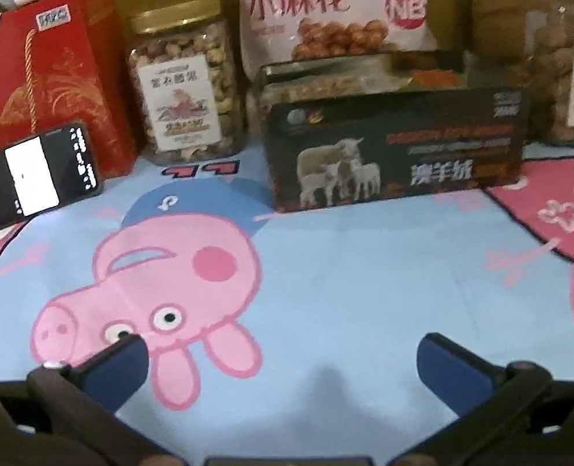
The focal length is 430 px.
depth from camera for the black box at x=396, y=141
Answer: about 0.289 m
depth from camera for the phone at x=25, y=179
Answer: about 0.360 m
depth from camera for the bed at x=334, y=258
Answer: about 0.274 m
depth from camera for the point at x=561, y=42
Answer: about 0.302 m
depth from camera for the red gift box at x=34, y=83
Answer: about 0.337 m
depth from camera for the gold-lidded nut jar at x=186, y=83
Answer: about 0.363 m
